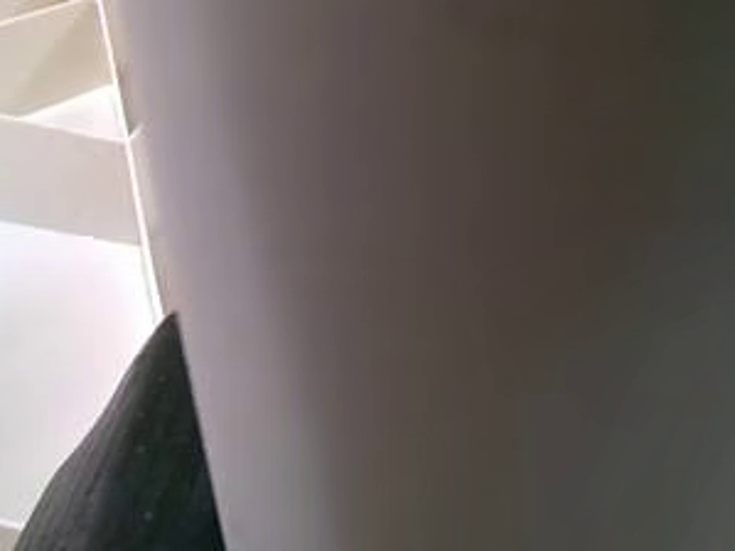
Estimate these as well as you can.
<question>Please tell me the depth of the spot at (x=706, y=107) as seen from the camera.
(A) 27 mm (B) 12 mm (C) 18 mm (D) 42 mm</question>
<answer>(D)</answer>
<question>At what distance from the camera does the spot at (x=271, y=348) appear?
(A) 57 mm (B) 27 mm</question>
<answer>(A)</answer>
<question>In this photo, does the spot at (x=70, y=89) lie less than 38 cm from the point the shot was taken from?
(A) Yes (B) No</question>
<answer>(A)</answer>
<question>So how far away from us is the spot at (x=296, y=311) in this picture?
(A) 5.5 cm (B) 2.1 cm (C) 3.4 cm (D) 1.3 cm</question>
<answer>(A)</answer>
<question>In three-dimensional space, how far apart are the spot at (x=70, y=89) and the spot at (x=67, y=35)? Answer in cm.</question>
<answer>1.8 cm</answer>
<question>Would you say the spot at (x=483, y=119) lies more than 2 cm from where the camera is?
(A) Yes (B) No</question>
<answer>(A)</answer>
